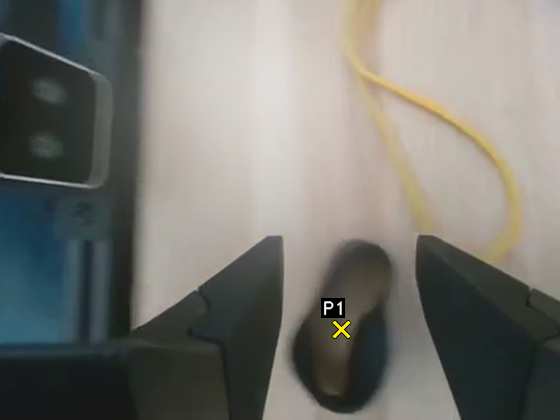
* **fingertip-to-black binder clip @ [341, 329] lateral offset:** 0.1 inches to the left
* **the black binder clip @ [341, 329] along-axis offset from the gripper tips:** 0.4 inches
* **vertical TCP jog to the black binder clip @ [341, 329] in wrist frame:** 1.2 inches down
